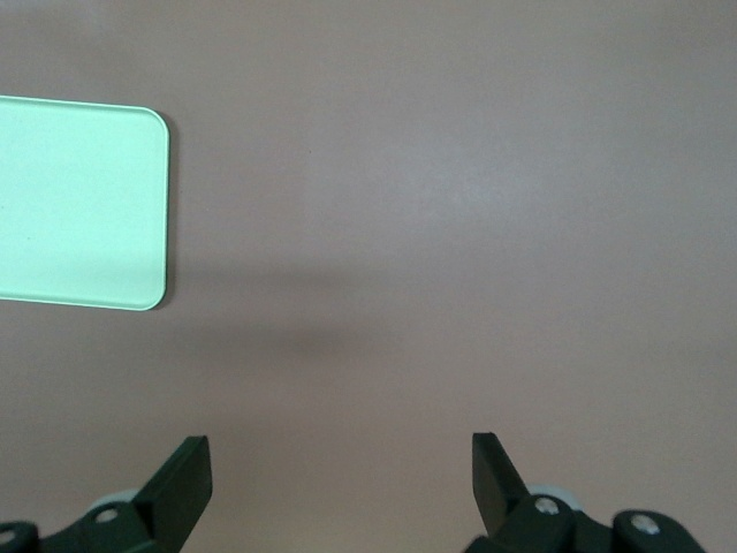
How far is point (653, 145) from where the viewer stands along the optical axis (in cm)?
56.1

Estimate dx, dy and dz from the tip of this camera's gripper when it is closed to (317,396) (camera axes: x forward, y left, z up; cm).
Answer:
(45.7, 6.5, -10.5)

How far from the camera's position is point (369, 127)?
568 mm

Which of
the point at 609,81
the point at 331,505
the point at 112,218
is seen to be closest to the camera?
the point at 609,81

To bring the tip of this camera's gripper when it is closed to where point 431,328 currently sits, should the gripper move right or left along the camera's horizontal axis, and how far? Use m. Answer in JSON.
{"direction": "right", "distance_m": 0.092}

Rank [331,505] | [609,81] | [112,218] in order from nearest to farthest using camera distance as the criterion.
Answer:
1. [609,81]
2. [112,218]
3. [331,505]

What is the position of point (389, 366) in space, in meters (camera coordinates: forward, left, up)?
(0.612, -0.025, -0.121)

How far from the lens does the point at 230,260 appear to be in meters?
0.598

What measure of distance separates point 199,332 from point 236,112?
0.977 feet

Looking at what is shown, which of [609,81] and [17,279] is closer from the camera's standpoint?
[609,81]

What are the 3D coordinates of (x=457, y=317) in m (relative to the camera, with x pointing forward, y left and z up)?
(0.599, -0.116, -0.052)

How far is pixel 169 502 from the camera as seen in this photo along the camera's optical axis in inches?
4.66

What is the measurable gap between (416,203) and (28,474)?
687 mm

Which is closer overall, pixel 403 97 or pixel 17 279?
pixel 403 97

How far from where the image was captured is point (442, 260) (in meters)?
0.590

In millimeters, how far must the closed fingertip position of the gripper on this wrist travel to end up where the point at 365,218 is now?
443

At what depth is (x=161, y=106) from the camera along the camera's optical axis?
1.877 ft

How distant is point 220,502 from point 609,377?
582 millimetres

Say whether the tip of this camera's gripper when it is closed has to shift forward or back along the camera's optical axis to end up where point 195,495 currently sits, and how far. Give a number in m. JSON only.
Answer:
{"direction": "back", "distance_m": 0.027}

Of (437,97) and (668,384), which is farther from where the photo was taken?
(668,384)

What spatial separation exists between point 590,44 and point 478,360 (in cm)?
42.4

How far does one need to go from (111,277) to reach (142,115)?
8.64 inches

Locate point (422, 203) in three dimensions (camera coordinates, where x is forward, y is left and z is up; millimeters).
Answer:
(580, -66, 97)

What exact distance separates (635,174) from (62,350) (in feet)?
2.659

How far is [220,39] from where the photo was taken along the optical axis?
55.9 cm

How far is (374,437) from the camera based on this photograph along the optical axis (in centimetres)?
62.6

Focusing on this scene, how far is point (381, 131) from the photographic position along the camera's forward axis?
22.39 inches
